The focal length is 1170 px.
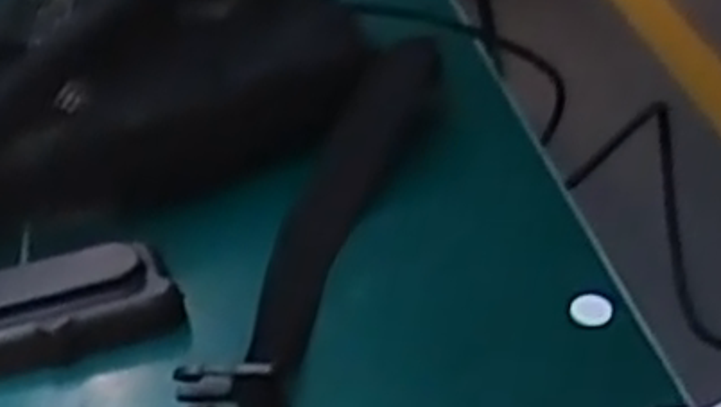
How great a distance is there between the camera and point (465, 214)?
55.7 centimetres

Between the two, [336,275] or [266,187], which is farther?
[266,187]

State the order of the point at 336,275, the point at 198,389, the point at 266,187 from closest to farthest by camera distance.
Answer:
the point at 198,389 → the point at 336,275 → the point at 266,187

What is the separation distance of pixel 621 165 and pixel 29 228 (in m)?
0.283

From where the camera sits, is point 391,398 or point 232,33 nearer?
point 391,398

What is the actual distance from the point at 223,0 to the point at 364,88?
0.082 m

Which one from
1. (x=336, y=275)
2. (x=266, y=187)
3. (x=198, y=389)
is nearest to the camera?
(x=198, y=389)

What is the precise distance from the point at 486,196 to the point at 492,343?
0.082 meters

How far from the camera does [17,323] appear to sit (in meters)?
0.490

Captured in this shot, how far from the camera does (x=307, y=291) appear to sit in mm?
513

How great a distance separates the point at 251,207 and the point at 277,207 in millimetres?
15

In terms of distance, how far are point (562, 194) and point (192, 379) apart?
0.701ft

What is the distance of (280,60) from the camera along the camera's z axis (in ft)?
1.933

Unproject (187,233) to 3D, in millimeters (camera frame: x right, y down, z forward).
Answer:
(-83, 15, 565)

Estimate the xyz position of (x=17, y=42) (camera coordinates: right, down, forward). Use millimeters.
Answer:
(-170, -80, 596)

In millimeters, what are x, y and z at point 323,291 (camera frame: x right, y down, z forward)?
(-16, 39, 514)

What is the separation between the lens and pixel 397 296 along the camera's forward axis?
20.51 inches

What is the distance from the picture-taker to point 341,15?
0.604 meters

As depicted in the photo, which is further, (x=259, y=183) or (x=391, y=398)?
(x=259, y=183)

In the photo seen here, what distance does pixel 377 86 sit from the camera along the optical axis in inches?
23.41

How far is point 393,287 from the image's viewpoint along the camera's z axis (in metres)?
0.523

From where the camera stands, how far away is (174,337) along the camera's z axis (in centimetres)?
51.2

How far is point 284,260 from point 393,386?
0.249 feet
